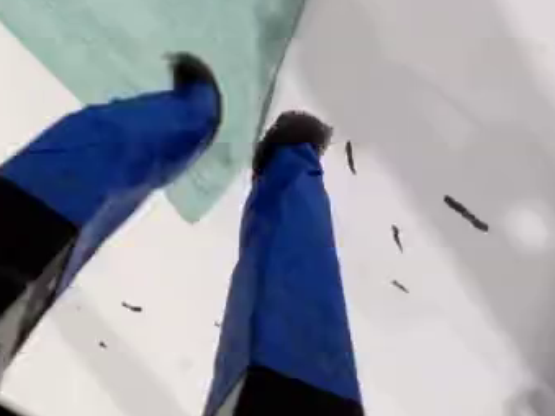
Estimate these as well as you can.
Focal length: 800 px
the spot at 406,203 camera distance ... 0.238 meters
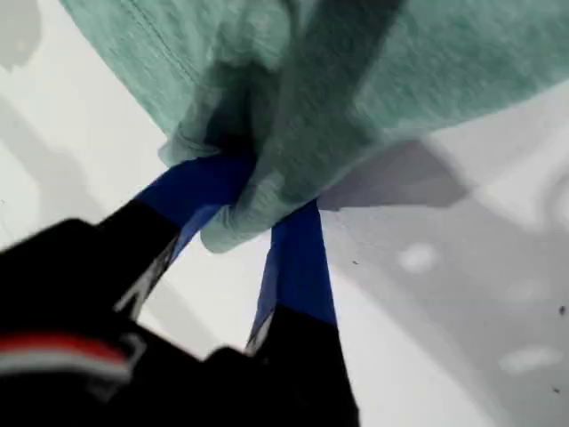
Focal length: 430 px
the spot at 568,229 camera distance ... 0.100 meters
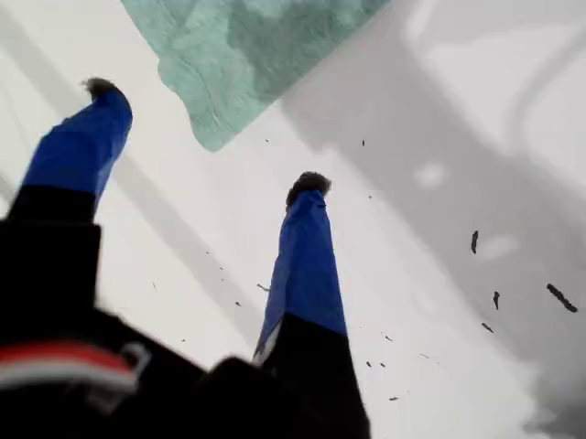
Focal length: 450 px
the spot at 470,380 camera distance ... 0.229 meters
